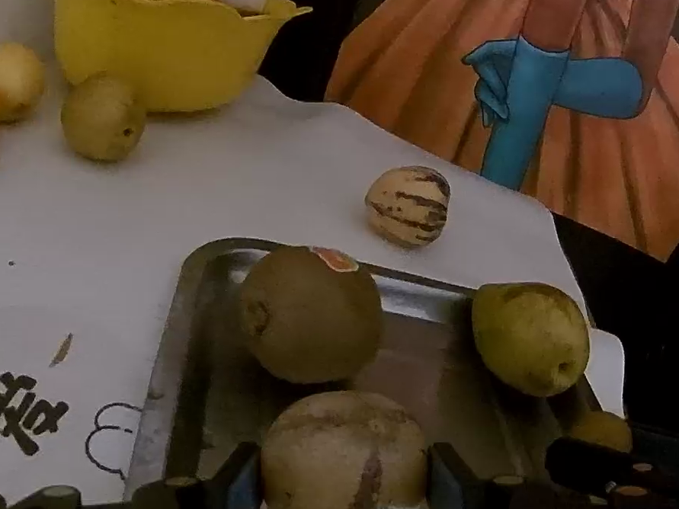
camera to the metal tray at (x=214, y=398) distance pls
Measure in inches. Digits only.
8.2
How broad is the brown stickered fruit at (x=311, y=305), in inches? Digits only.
2.2
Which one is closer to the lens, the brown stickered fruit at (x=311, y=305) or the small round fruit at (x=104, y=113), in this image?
brown stickered fruit
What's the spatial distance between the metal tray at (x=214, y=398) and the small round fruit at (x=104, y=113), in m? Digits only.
0.191
